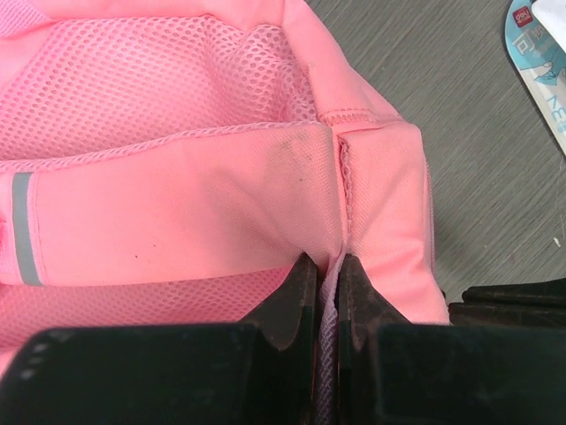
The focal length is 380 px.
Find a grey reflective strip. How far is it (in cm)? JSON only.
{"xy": [21, 226], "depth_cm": 14.4}
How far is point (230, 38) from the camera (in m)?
0.145
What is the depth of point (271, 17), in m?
0.143
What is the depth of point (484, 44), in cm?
27.6
